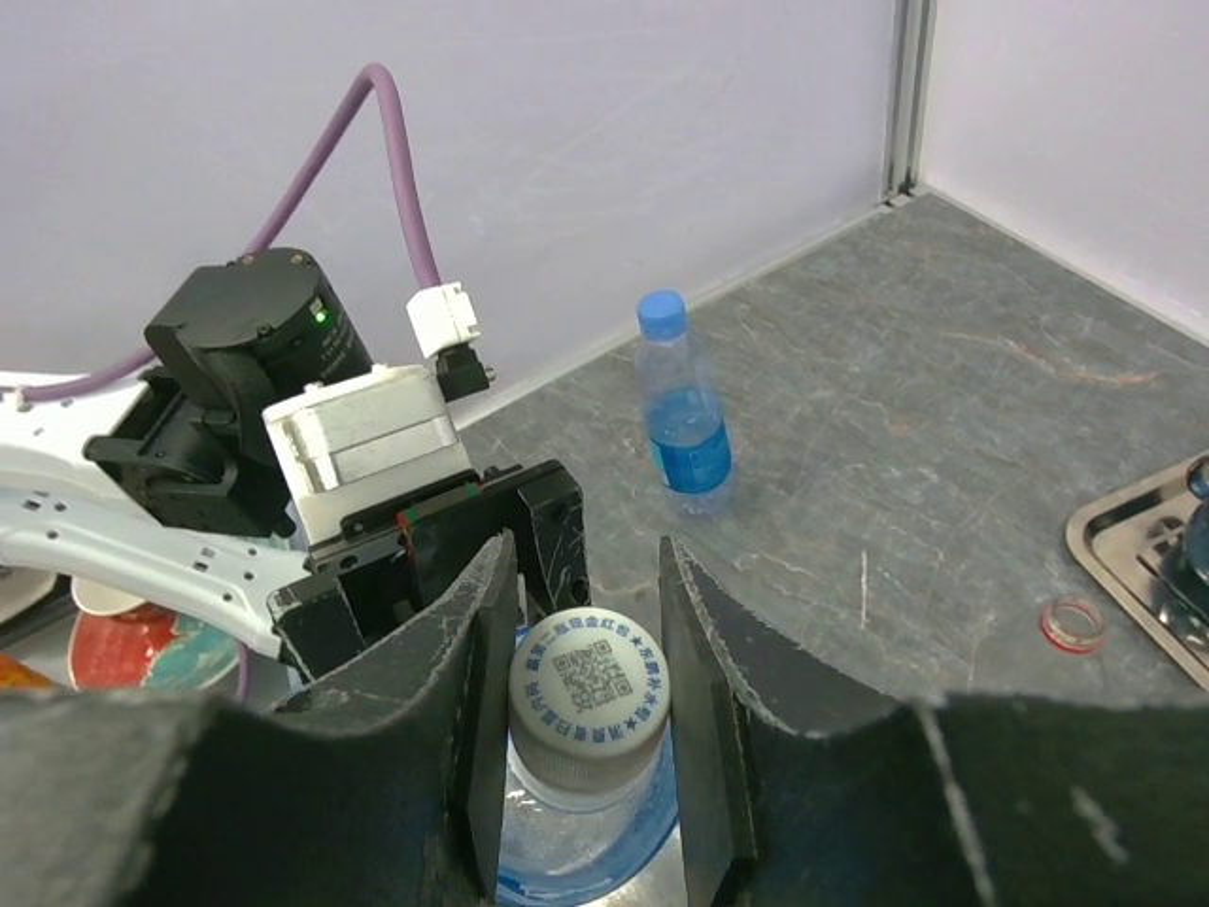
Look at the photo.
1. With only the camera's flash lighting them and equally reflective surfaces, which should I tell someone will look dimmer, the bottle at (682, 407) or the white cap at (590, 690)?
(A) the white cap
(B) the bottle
(B) the bottle
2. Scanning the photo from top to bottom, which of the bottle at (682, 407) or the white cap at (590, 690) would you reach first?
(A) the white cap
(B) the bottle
(B) the bottle
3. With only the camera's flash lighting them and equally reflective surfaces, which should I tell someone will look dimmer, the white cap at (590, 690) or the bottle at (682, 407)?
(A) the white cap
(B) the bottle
(B) the bottle
